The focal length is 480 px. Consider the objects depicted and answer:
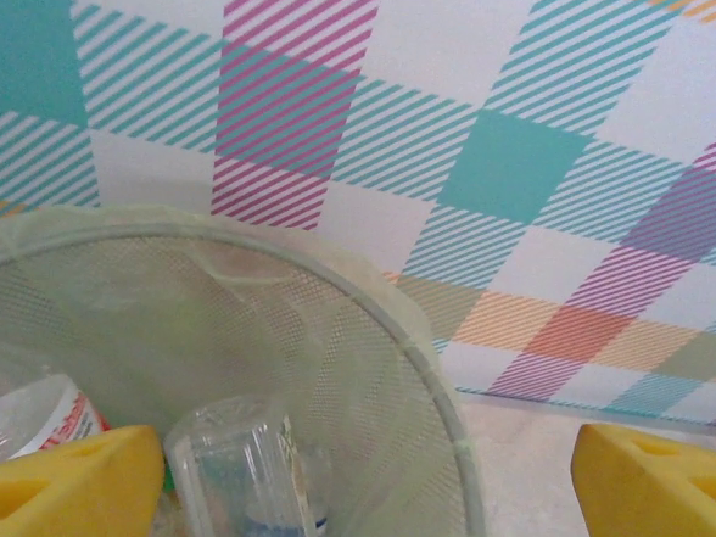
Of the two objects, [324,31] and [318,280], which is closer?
[318,280]

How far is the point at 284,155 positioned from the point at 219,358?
0.501 ft

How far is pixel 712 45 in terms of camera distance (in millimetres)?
295

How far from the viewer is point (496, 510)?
491 mm

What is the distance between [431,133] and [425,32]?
70 mm

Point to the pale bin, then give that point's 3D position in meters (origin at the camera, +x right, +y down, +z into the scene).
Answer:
(358, 391), at (0.000, 0.067, 0.260)

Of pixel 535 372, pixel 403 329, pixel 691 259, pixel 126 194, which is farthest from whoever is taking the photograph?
pixel 535 372

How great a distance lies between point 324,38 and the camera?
29.2 centimetres

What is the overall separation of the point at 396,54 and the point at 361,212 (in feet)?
0.432

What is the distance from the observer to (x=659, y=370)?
57.2 centimetres

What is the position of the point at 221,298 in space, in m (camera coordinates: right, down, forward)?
(-0.079, 0.018, 0.278)

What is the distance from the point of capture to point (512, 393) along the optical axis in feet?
1.994

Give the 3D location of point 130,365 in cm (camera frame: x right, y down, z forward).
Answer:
(-14.0, 6.0, 29.5)

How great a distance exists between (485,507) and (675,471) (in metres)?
0.147

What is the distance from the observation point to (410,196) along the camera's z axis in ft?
1.255

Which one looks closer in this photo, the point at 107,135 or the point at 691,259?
the point at 107,135

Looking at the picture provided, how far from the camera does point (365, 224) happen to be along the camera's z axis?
40.3cm

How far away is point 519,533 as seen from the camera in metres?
0.482
